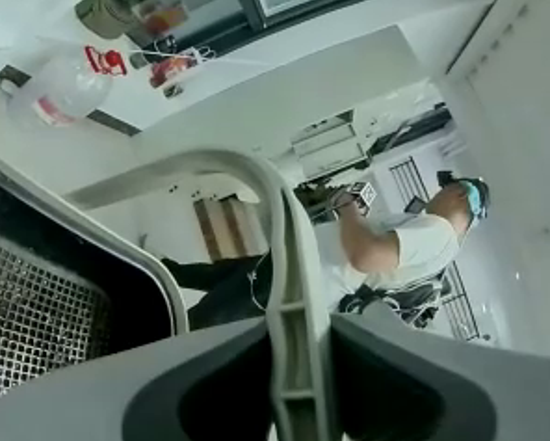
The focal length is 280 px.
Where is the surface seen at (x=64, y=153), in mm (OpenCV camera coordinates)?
(-1025, -290, 1176)

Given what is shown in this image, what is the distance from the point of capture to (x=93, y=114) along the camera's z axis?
138.7 centimetres

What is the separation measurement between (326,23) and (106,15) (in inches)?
49.25

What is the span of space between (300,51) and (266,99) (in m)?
0.38

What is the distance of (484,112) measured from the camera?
2361 millimetres

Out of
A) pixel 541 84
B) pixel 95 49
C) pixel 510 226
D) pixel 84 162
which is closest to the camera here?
pixel 95 49

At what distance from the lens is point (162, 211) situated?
6.161 ft

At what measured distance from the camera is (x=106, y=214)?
4.471ft

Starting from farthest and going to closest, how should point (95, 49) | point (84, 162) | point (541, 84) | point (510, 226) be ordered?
point (510, 226) > point (541, 84) > point (84, 162) > point (95, 49)

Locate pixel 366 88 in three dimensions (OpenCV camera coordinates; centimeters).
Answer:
(52.4, -75.3, 143.6)

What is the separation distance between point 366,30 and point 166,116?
1395 millimetres

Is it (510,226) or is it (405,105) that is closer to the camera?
(405,105)

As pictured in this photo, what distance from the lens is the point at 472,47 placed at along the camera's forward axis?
183.5 cm

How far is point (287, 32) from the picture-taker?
5.003ft

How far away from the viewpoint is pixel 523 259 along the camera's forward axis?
226.5 centimetres

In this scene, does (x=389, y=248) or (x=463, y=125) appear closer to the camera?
(x=389, y=248)

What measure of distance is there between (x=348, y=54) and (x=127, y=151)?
4.972ft

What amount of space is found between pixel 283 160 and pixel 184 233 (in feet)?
2.98

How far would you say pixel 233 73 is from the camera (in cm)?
157.2

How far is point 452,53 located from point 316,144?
1.71m

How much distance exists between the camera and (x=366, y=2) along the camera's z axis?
142.1 cm

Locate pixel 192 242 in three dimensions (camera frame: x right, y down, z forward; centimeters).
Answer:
(-62.9, 17.6, 213.0)

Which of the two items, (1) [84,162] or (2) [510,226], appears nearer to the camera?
(1) [84,162]
